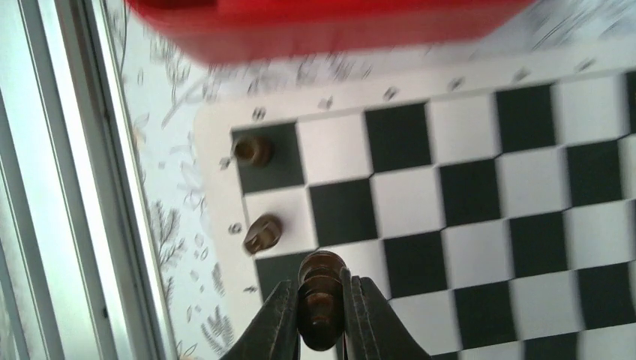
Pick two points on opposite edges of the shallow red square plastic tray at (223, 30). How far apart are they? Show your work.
Actual size ≈ 15.9 cm
Opposite edges: (158, 31), (490, 31)
Size in pixels = 490 - 158 = 332 px
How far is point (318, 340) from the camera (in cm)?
6.3
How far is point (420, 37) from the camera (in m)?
0.164
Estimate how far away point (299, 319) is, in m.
0.074
